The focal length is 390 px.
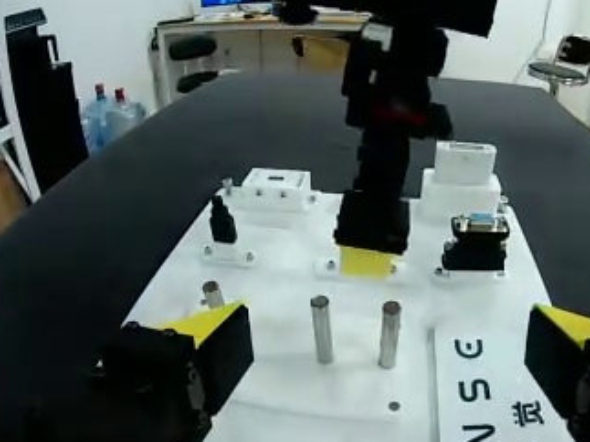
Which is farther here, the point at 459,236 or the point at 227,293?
the point at 227,293

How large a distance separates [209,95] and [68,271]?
0.464 metres

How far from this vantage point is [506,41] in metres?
2.307

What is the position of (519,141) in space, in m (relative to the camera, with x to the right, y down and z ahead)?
(0.281, -0.097, 0.418)

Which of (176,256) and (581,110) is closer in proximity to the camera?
(176,256)

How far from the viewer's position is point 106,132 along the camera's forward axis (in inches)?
70.82

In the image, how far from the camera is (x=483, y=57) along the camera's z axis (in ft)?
7.984

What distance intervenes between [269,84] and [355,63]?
597mm

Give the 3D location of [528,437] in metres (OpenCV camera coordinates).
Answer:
(0.094, 0.101, 0.128)

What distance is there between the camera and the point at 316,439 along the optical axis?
0.493ft

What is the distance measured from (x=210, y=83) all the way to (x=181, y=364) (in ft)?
2.430

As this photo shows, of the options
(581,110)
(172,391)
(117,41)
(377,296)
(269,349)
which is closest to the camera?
(172,391)

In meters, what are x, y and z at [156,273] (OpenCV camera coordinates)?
(-0.100, 0.039, 0.262)

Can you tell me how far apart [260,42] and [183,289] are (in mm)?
2894

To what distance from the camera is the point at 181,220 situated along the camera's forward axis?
0.318 metres

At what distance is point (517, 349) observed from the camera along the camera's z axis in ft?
0.561

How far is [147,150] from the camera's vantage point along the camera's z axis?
1.481 ft

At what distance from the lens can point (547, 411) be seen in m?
0.135

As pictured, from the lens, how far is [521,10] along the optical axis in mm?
2145

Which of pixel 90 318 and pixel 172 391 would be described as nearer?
pixel 172 391

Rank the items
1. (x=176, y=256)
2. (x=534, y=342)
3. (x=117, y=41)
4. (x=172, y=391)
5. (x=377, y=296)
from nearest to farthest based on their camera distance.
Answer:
(x=172, y=391) → (x=534, y=342) → (x=377, y=296) → (x=176, y=256) → (x=117, y=41)

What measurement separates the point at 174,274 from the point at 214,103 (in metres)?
0.426

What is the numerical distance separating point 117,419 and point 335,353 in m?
0.140
